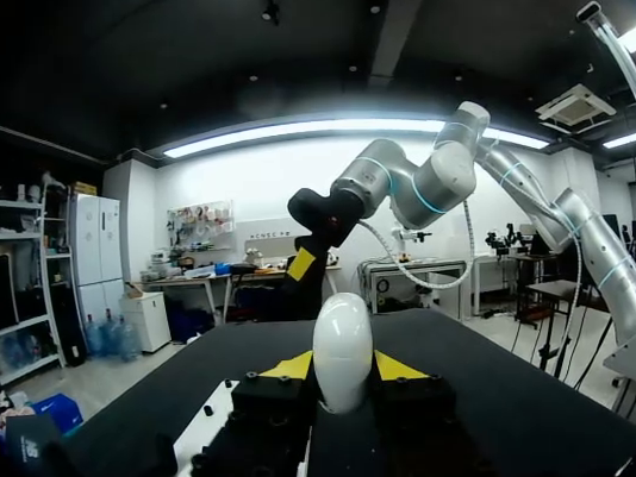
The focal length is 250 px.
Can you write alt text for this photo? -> A gripper with yellow-marked jaws holds a glossy white rounded object above a black table, with a silver robot arm behind it.
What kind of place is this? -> A robotics lab or workshop
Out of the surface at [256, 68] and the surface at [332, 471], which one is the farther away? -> surface at [256, 68]
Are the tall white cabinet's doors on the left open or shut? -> The tall white cabinet's doors are shut.
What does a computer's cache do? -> It keeps frequently used data close at hand so it can be accessed faster.
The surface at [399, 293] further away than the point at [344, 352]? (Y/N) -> Y
